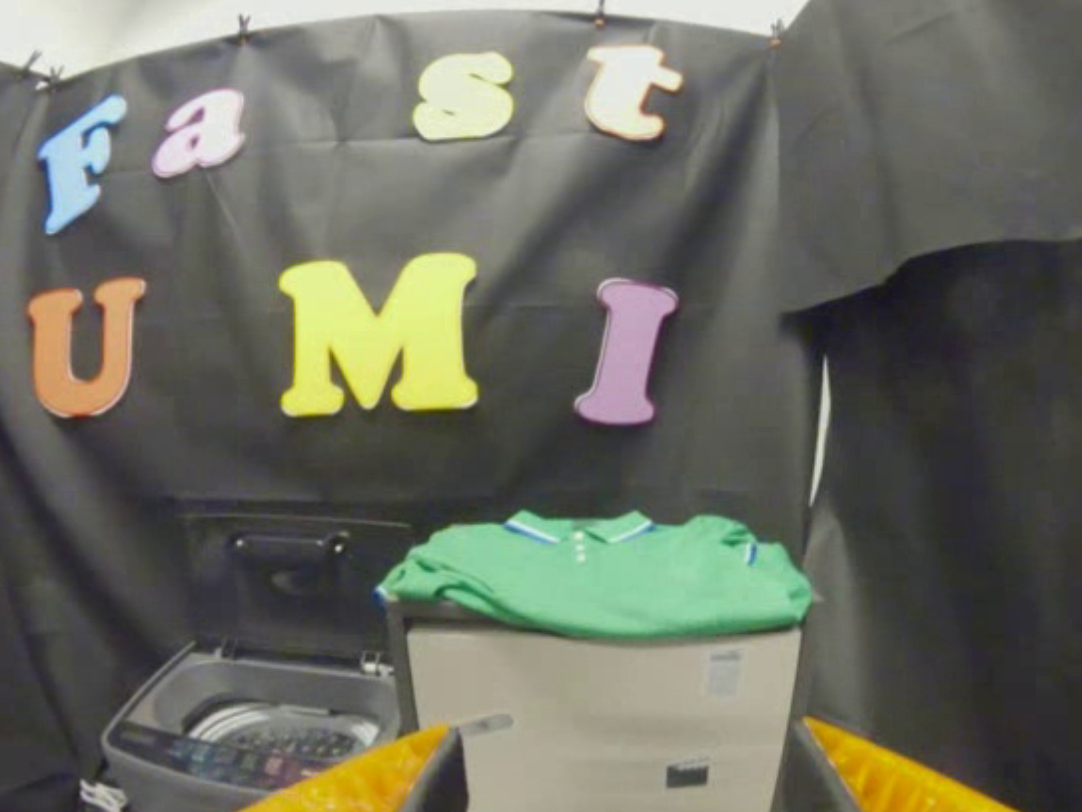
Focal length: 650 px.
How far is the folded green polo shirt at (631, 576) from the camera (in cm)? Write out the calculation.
Actual span ≈ 40.1 cm
Edges: (386, 576), (803, 576)
Apparent span = 803 − 386 = 417 px
Depth = focal length × actual span ÷ apparent span = 650 × 40.1 ÷ 417 = 62.5 cm
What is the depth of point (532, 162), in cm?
104.8
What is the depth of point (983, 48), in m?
0.551
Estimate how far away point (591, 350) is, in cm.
114.2
